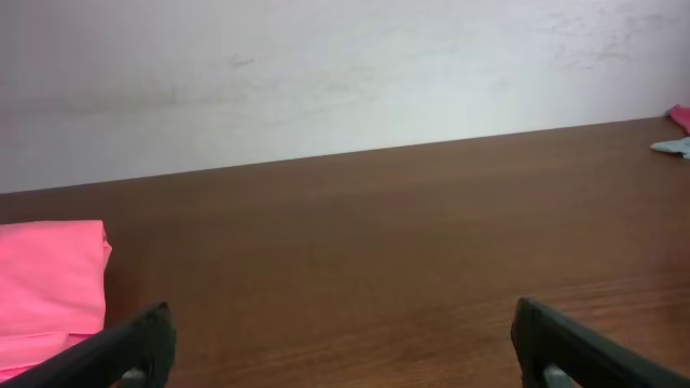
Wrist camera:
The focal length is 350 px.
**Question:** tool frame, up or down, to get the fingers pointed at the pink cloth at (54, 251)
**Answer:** down

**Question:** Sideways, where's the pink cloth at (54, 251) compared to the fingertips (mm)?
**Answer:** left: 270mm

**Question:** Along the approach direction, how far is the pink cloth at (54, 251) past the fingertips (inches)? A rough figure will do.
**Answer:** 8in

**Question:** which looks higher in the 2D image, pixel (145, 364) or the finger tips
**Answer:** the finger tips

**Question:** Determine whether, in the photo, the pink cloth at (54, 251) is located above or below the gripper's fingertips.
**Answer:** above

